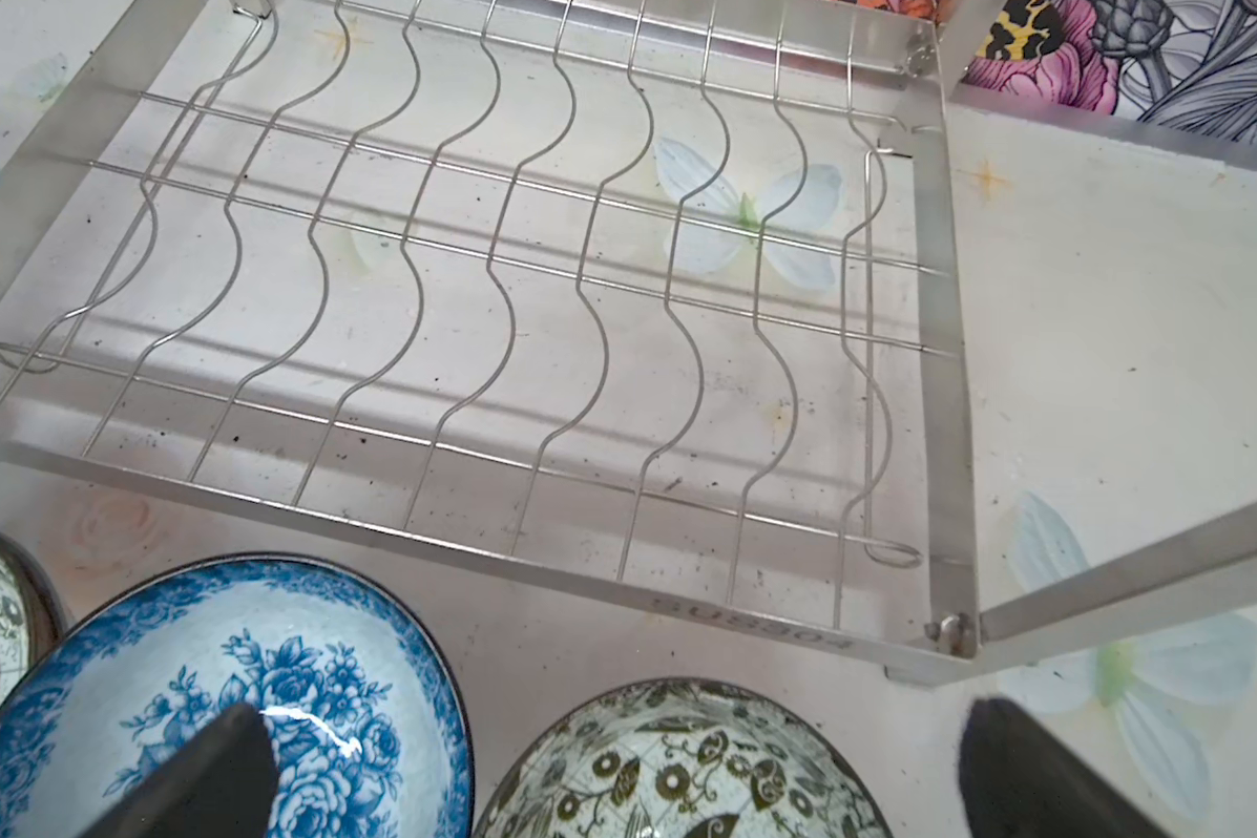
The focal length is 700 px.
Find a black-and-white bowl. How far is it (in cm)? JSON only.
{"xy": [677, 807], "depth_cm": 22.2}
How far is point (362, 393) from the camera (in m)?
0.31
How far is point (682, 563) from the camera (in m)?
0.28
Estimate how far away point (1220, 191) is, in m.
0.41
